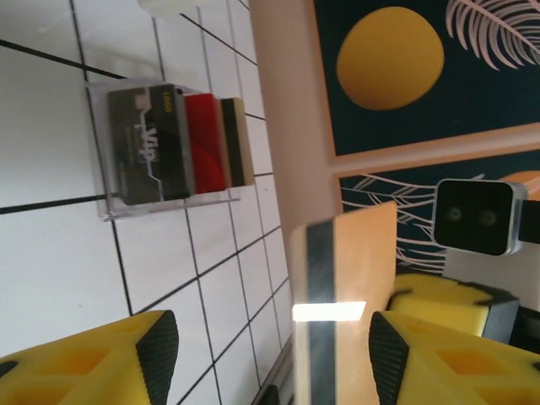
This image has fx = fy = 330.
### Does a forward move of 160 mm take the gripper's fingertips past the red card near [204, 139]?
No.

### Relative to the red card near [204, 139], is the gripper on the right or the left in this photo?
Right.

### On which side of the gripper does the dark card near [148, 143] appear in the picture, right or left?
Left.

